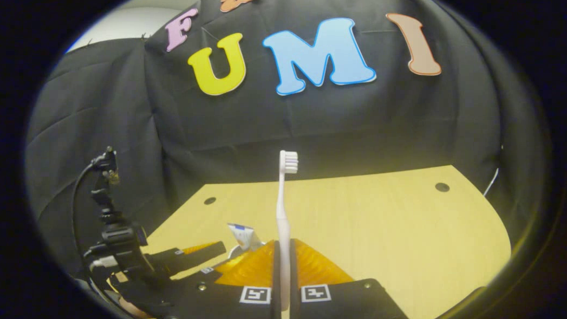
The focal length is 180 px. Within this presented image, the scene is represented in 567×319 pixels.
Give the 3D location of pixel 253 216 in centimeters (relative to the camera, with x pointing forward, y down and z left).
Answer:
(53.3, 21.0, 9.8)

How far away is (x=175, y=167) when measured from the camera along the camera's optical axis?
3.166ft

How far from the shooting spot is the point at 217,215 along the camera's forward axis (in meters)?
0.57

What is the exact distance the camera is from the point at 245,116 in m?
0.72

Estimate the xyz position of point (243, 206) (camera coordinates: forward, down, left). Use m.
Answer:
(0.603, 0.195, 0.145)

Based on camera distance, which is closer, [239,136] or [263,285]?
[263,285]

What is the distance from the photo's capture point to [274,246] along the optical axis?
12.5 centimetres

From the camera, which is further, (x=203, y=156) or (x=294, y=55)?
(x=203, y=156)

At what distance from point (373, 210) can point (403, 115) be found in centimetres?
37.2

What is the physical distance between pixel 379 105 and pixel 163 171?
1.22m

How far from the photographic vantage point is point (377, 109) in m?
0.50

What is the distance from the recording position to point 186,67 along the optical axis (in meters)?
0.67

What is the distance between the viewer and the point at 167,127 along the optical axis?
2.819 feet

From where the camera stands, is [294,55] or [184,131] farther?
[184,131]

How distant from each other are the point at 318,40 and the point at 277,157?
0.57 m

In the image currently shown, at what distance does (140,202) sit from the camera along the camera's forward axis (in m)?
0.74

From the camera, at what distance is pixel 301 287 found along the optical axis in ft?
0.20

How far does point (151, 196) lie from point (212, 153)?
52.5 centimetres

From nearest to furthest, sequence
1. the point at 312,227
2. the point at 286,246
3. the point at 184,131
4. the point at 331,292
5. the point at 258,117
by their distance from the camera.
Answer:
the point at 331,292
the point at 286,246
the point at 312,227
the point at 258,117
the point at 184,131

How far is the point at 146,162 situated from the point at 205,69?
0.69m

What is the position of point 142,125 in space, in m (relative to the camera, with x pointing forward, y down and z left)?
(0.776, -0.248, 0.857)

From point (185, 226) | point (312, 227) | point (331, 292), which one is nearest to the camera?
point (331, 292)

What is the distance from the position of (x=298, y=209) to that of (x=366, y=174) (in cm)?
32.3
